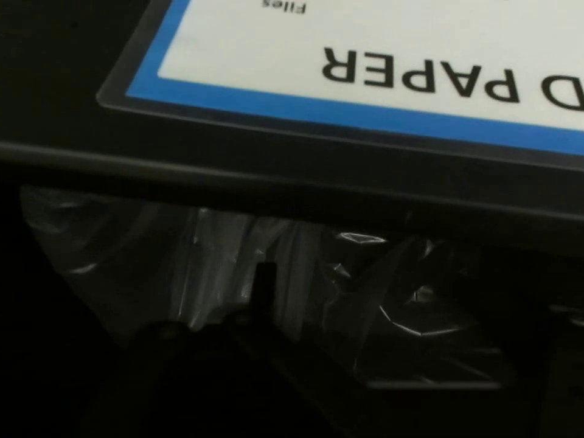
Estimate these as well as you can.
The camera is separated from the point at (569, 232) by 13 centimeters.
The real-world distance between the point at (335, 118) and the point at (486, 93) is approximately 5 centimeters.
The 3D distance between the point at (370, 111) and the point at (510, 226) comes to 5 centimeters.
